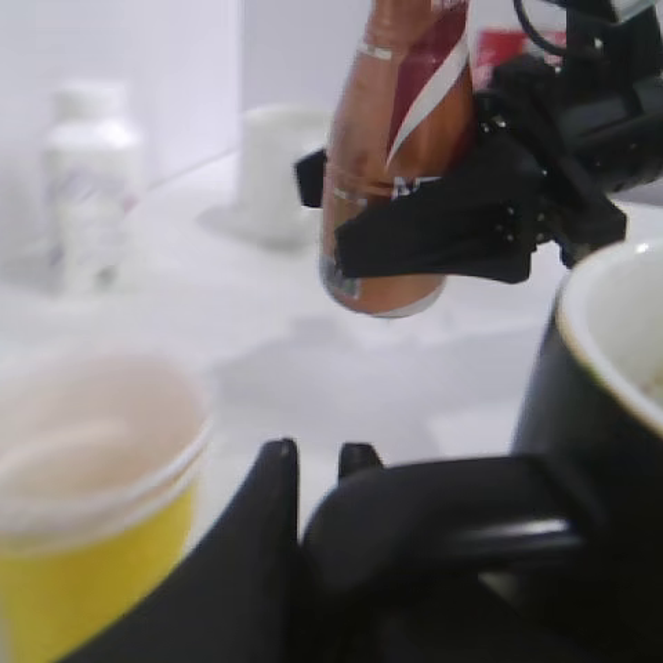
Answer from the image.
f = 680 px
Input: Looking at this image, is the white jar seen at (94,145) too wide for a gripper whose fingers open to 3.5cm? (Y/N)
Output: Y
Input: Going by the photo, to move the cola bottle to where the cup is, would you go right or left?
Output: left
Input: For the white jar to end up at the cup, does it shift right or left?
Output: right
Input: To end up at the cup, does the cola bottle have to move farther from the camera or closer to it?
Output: farther
